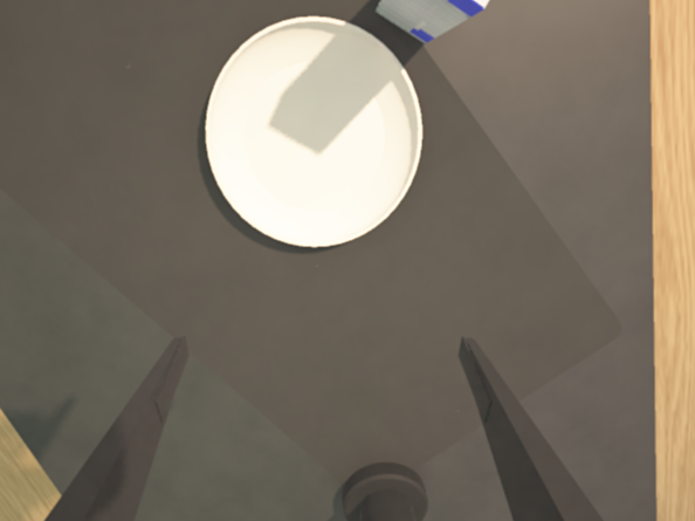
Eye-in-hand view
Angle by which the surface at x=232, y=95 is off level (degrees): 26
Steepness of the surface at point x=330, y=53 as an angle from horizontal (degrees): 19
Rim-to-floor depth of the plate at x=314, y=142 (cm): 1.5
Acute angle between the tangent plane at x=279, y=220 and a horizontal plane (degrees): 26
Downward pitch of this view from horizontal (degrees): 72
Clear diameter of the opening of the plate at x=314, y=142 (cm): 15.3
